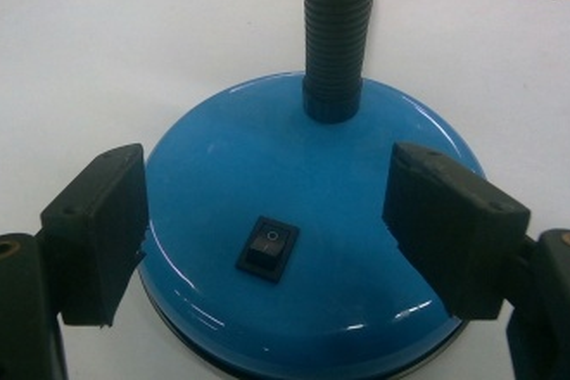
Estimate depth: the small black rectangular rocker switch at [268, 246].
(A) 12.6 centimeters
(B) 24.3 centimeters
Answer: (A)
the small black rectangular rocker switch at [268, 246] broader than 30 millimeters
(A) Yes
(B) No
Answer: (B)
